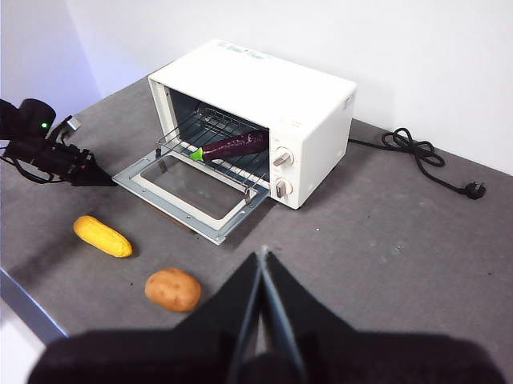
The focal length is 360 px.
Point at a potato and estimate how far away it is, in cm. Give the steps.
Pixel: (171, 288)
Edges: (150, 277), (197, 301)
Span in pixels = √((197 - 150)² + (301 - 277)²) = 53 px
Real span ≈ 8.6 cm
Distance = focal length · real span / span in pixels = 360 · 8.6 / 53 = 58.4 cm
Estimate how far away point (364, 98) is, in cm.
88.8
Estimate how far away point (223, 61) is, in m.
0.746
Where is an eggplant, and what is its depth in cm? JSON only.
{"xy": [253, 142], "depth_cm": 70.7}
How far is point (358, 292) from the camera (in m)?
0.612
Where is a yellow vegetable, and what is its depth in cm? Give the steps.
Pixel: (88, 228)
Edges: (97, 247), (109, 227)
Span in pixels = √((109 - 97)² + (247 - 227)²) = 23 px
Real span ≈ 4.1 cm
Distance = focal length · real span / span in pixels = 360 · 4.1 / 23 = 64.2 cm
